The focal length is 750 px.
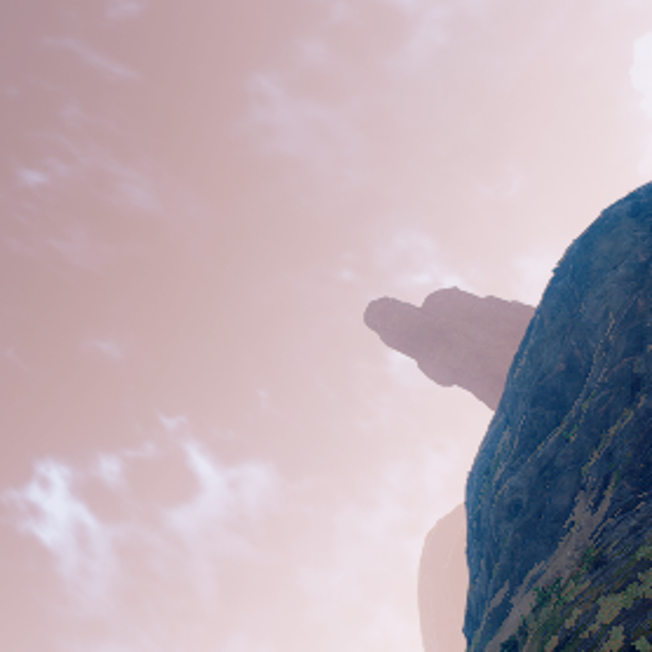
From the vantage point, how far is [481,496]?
52130mm

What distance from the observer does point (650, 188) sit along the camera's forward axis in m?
49.0

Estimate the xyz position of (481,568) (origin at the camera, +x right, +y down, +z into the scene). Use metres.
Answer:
(8.82, 14.04, 42.56)

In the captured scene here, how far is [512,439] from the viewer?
49320 millimetres

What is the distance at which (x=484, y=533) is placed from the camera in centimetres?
4555

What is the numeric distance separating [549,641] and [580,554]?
220 inches

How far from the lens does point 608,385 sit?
36790mm

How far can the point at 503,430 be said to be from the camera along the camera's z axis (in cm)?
6016

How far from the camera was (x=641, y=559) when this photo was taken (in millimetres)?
20141

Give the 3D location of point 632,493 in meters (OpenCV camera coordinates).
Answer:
(10.83, 6.16, 27.41)

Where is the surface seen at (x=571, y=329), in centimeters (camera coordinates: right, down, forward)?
(1466, 56, 4706)

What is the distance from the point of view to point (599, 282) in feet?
149

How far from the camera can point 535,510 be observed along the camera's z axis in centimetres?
3737
